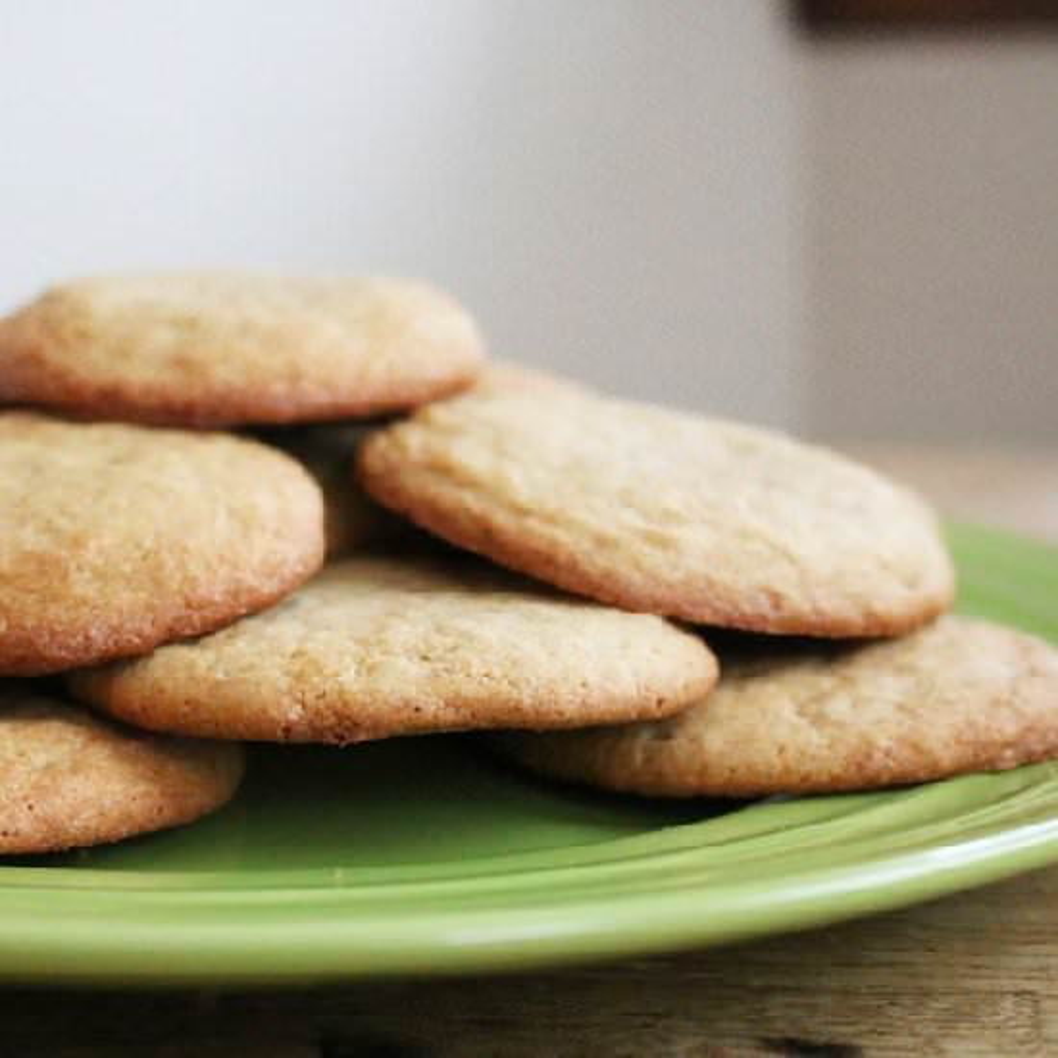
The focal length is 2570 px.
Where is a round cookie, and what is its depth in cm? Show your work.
Position in the image: (410, 662)
Edges: (70, 685), (705, 651)
Size in pixels = √((705 − 70)² + (685 − 651)²) = 636 px
Actual size ≈ 7.3 cm
Depth = focal length × actual size ÷ size in pixels = 2570 × 7.3 ÷ 636 = 29.5 cm
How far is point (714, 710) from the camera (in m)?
0.31
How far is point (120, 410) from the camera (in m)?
0.34
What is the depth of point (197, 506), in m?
0.32
